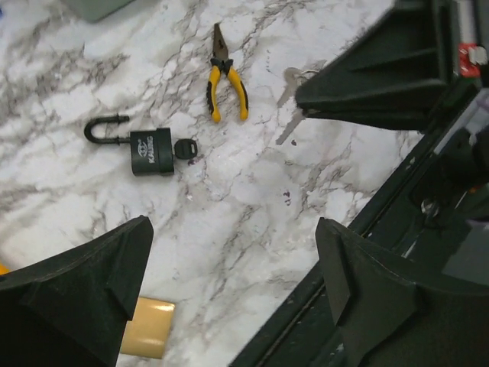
If a sideways scanning beam hits the black padlock at pixel 151,149 after the bare marble at pixel 234,215, is it travelling toward the left or right? -> Left
Is it false or true that the black padlock at pixel 151,149 lies on the side of the bare marble at pixel 234,215 opposite the right? -> True
